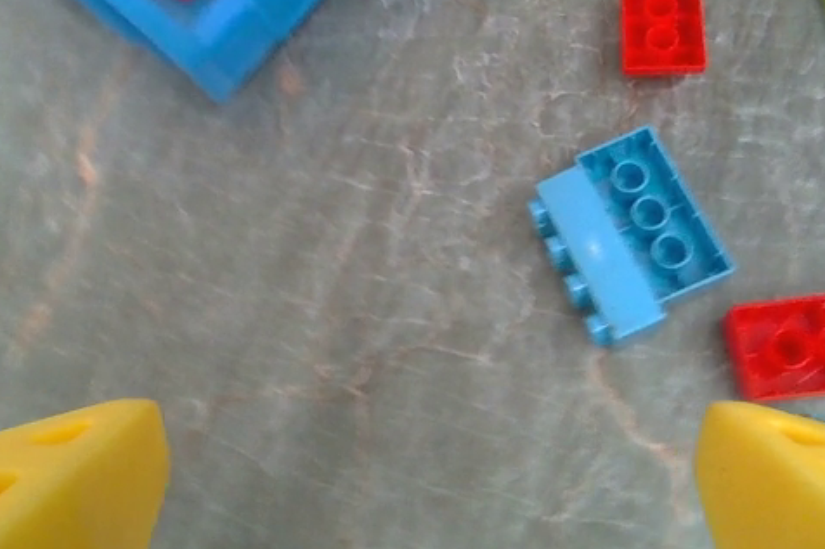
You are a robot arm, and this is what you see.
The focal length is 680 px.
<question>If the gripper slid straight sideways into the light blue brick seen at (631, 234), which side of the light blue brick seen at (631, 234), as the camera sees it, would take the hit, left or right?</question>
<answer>Left.</answer>
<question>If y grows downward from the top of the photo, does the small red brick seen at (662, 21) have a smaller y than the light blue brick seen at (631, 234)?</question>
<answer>Yes.</answer>
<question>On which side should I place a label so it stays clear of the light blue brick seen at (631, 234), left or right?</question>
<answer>Left.</answer>
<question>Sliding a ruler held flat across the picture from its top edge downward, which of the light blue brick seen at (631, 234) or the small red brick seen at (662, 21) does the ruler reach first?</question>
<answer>The small red brick.</answer>
